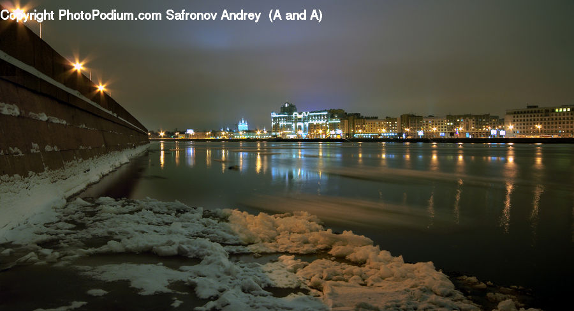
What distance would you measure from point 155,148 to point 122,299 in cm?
7239

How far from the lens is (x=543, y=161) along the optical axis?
3131cm

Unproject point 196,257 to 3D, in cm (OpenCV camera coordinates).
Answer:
(-131, 147, 508)

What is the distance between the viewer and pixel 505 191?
12891 millimetres

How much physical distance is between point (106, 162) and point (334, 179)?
12.3m

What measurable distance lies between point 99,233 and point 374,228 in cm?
517

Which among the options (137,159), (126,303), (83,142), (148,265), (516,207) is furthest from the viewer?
(137,159)

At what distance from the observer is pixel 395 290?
4.16 metres

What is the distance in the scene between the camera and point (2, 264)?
430 centimetres

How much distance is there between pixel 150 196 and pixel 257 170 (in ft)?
33.8

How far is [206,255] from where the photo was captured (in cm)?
504

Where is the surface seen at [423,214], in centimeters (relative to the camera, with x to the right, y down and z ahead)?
(338, 147, 869)

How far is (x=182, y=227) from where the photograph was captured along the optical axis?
6.75 meters

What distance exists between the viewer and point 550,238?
257 inches

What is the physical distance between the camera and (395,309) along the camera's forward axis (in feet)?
12.1

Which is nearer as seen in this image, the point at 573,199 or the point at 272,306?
the point at 272,306

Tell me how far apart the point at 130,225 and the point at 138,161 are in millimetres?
24512

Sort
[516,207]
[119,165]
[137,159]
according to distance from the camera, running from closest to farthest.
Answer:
[516,207]
[119,165]
[137,159]

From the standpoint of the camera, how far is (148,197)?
10055 millimetres

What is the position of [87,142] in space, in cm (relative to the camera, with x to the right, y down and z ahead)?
(-843, -56, 1474)

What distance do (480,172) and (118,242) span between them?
2120 centimetres

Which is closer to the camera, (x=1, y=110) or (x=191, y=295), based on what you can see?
(x=191, y=295)

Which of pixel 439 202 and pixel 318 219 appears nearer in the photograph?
pixel 318 219
